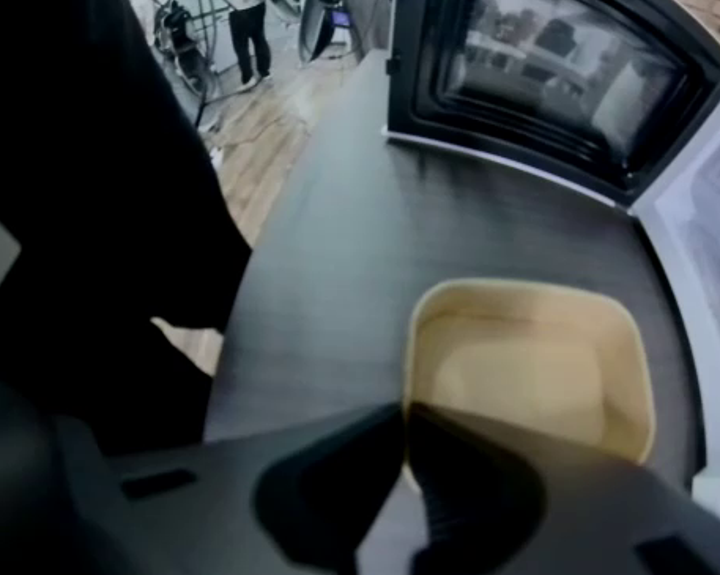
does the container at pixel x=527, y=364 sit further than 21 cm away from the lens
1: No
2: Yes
1

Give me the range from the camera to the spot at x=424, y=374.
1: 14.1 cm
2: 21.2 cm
1

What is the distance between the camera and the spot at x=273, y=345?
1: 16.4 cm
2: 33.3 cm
1

